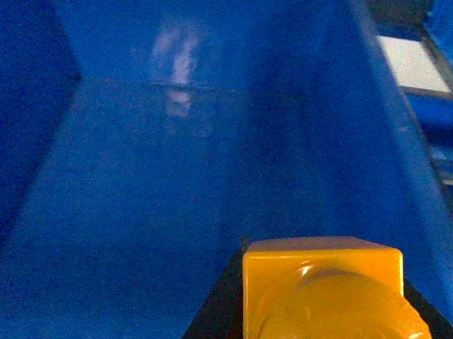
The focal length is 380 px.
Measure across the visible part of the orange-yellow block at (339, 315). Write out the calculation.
Real size: about 3.1 cm
Endpoints: (243, 315), (420, 315)
Size in pixels = 420 - 243 = 177 px
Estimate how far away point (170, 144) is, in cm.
45.3
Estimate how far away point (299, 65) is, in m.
0.499
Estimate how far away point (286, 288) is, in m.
0.072
